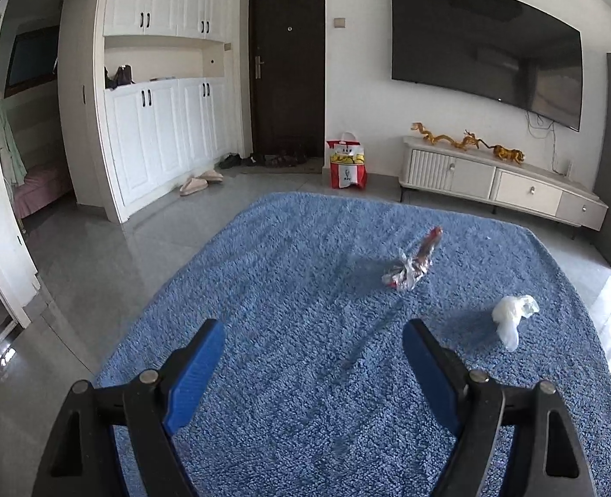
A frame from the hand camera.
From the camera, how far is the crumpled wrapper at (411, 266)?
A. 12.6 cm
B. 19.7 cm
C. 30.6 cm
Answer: C.
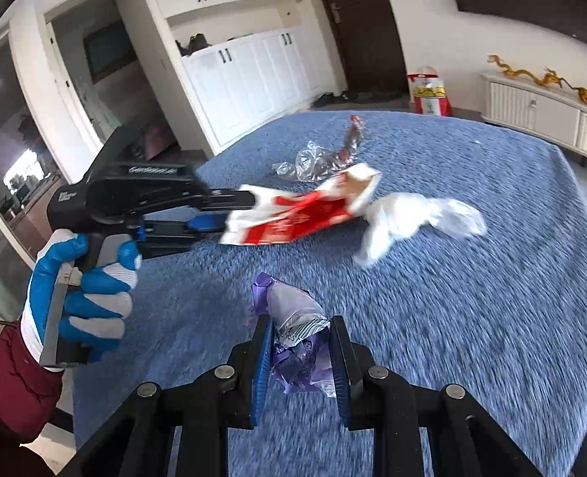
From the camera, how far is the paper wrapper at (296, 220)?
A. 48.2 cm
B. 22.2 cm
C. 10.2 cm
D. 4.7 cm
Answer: B.
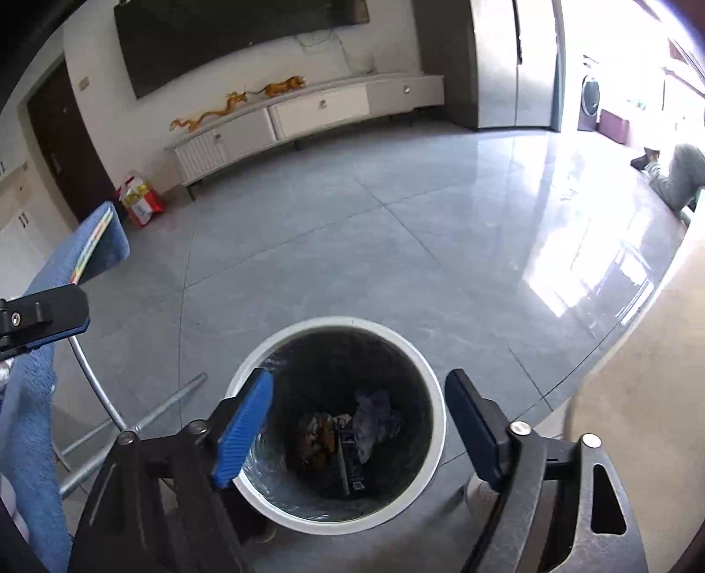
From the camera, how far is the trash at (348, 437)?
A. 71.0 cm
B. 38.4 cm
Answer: B.
